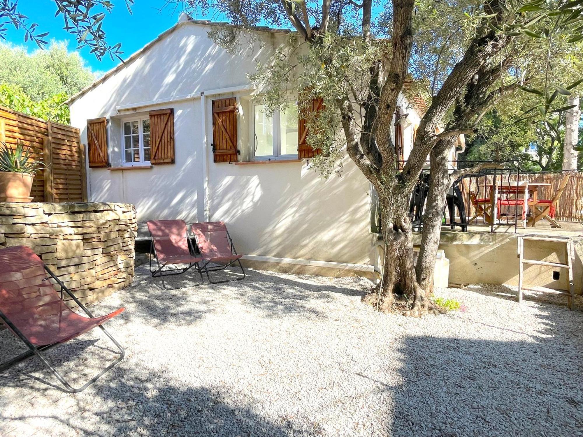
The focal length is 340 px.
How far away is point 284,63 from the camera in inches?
196

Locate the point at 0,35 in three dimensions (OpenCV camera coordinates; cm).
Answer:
(-182, -114, 214)

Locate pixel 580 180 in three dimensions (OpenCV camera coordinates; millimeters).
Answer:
(7417, -968, 8773)

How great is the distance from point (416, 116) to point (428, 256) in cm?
525

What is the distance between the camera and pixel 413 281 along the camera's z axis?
4.30 metres

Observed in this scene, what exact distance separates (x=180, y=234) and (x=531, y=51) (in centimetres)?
534

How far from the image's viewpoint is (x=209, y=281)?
5547mm

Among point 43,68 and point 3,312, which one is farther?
point 43,68

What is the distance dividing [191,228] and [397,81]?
4.01 metres

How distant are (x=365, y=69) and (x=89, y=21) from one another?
316 cm

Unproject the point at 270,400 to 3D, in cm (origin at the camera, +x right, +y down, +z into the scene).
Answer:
(-15, 129, 243)

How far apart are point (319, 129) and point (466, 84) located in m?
1.92

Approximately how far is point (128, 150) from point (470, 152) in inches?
873

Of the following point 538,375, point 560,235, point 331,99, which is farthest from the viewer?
point 560,235

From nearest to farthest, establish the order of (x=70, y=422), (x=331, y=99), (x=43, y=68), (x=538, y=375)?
1. (x=70, y=422)
2. (x=538, y=375)
3. (x=331, y=99)
4. (x=43, y=68)

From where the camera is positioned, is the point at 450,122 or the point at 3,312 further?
the point at 450,122

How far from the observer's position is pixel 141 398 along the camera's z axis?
2430mm

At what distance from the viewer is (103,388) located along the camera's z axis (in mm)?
2557

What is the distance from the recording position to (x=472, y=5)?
3.71 metres

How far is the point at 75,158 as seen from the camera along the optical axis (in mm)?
8102

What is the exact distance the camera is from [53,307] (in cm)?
294

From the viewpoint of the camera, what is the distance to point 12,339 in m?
3.32

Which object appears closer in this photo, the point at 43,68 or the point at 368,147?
the point at 368,147
